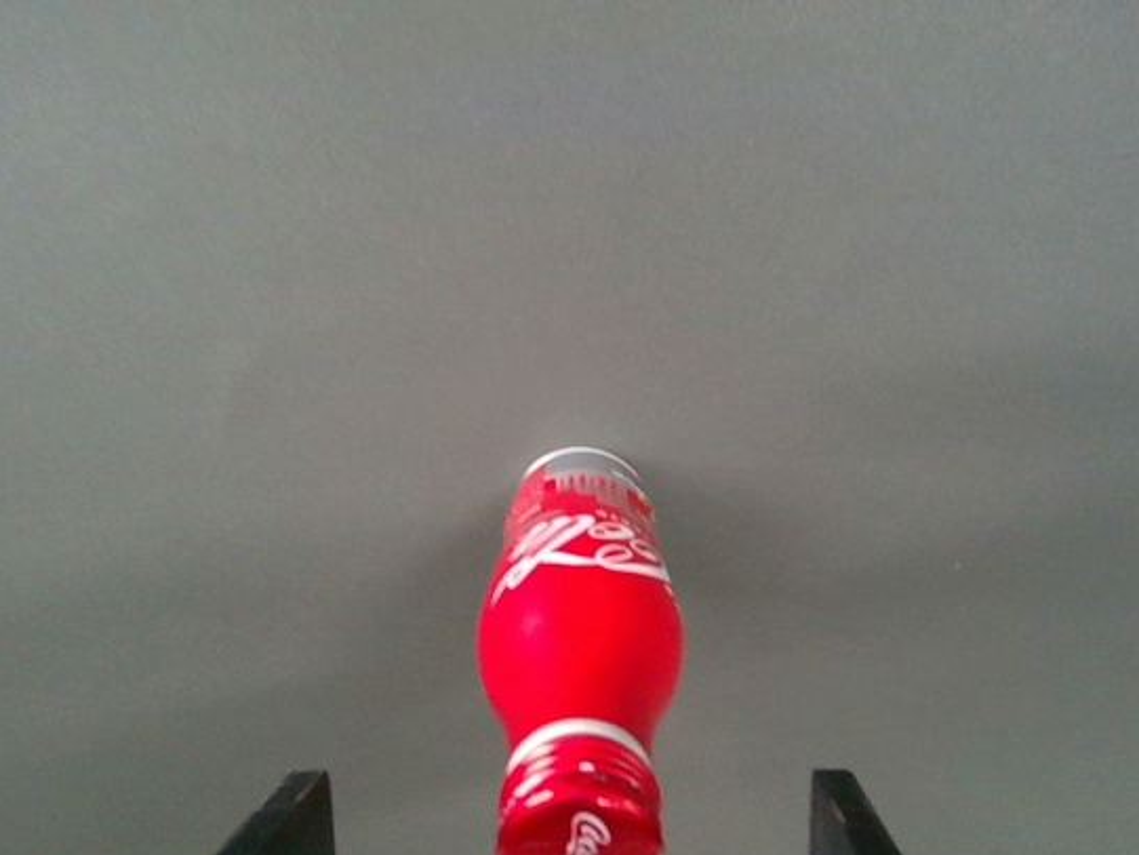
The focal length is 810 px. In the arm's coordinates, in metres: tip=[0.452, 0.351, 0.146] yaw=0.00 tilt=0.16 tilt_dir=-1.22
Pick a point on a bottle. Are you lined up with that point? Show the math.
Bottle: pixel (577, 626)
Going straight down, the gripper lands at: (562, 785)
Gap right in the image ≈ 0.004 m
Gap up in the image ≈ 0.019 m
Image right, in the arm's axes = (cos(yaw), sin(yaw)) = (cos(0.00), sin(0.00)) = (1.000, 0.000)
Image up, in the arm's axes = (-sin(yaw), cos(yaw)) = (0.000, 1.000)
Move = gap right × image right + gap up × image up = 0.004 × (1.000, 0.000) + 0.019 × (0.000, 1.000) = (0.004, 0.019) m
New position = tip + move = (0.452, 0.351) + (0.004, 0.019) = (0.456, 0.370) m
Distance to move = √(0.004² + 0.019²) = 0.019 m
Lined up (within 0.02 m)? 0.019 < 0.02, so yes
